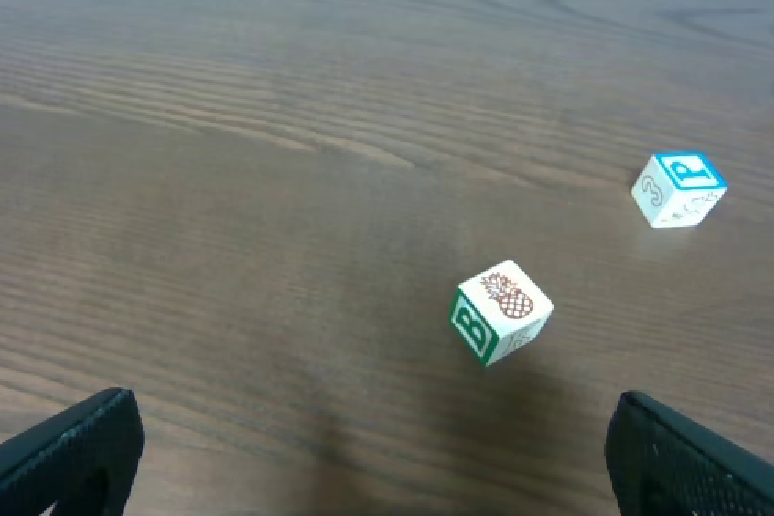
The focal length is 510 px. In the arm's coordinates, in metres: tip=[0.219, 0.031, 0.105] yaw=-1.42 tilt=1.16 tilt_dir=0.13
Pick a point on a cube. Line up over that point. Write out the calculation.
Cube: at (501, 309)
Going straight down, the gripper lands: below the picture
Offset right in the picture ~ 0.060 m
Offset up in the picture ~ 0.079 m
Picture right, in the arm's axes = (cos(yaw), sin(yaw)) = (cos(-1.42), sin(-1.42)) = (0.150, -0.989)
Picture up, in the arm's axes = (-sin(yaw), cos(yaw)) = (0.989, 0.150)
Move = offset right * picture right + offset up * picture up = 0.060 * (0.150, -0.989) + 0.079 * (0.989, 0.150) = (0.087, -0.047) m
Target = tip + move = (0.219, 0.031) + (0.087, -0.047) = (0.306, -0.016) m
Length of the move = sqrt(0.087**2 + (-0.047)**2) = 0.099 m
Lined up before the move (within 0.02 m)? 0.099 >= 0.02, so no
